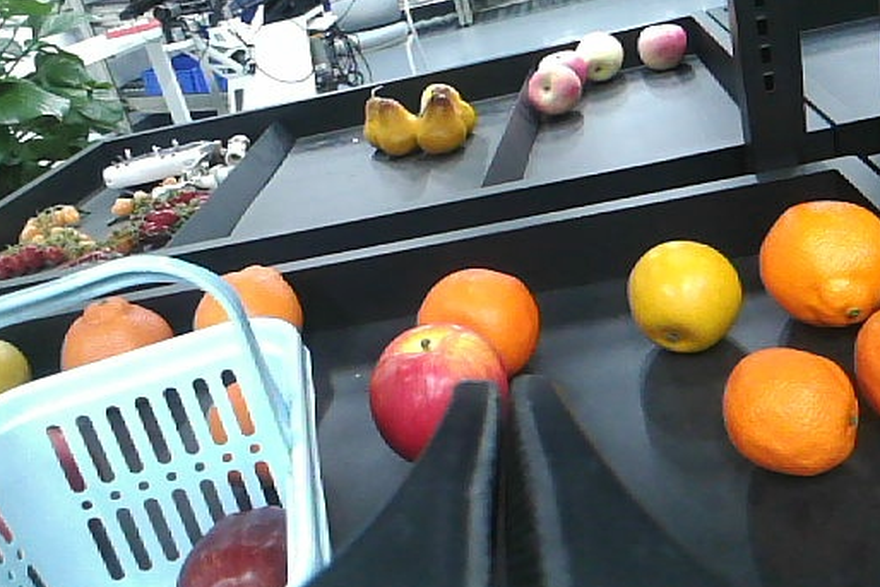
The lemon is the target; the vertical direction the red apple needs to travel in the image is down.
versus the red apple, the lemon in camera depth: closer
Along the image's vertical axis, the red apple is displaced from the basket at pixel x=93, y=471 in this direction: up.
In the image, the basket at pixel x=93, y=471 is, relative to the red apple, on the left.
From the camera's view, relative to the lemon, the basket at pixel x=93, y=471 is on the left.
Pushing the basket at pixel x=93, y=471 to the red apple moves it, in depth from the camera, farther
